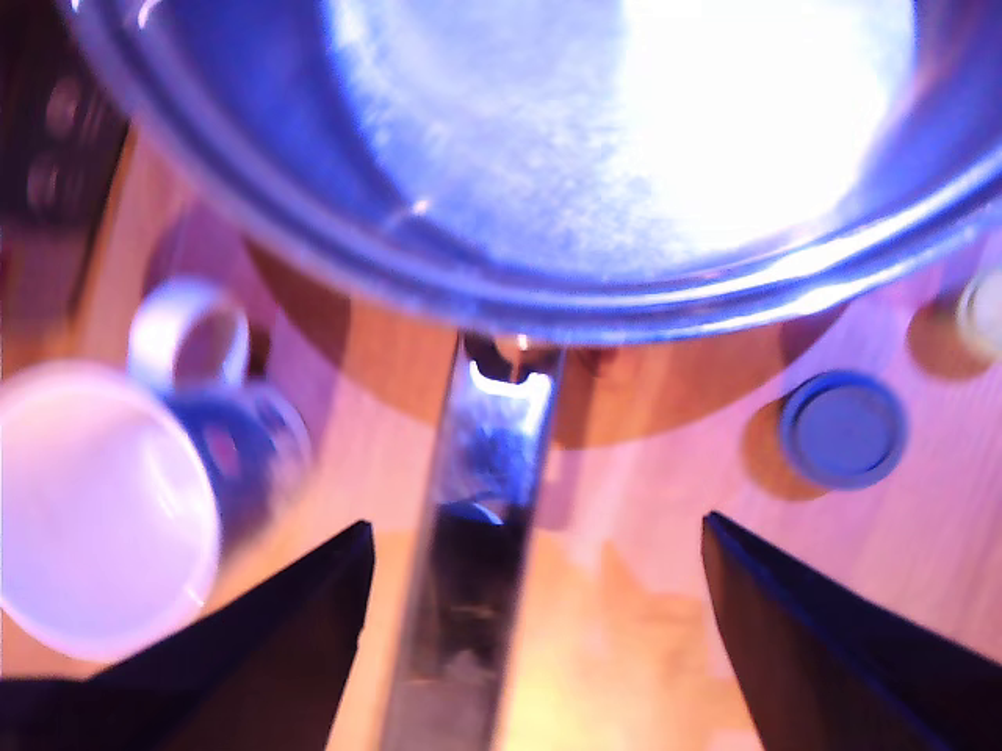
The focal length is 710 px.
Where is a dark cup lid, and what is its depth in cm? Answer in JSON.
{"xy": [844, 426], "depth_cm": 22.1}
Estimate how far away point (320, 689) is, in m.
0.107
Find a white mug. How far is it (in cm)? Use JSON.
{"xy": [124, 487], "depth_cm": 23.8}
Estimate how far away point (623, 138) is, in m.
0.249
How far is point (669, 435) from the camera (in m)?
0.259
